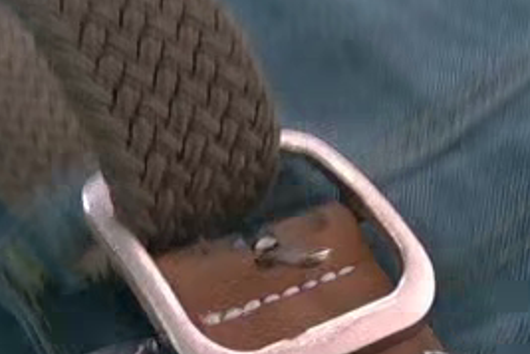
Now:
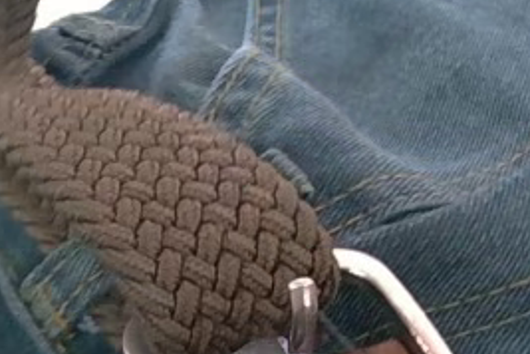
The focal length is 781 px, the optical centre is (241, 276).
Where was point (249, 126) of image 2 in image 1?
hidden
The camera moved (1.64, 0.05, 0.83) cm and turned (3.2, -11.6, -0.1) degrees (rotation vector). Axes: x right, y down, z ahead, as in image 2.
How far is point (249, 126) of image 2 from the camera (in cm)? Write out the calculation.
Match in image 1: hidden, so can't triangulate
Depth by eye ≈ 17.7 cm
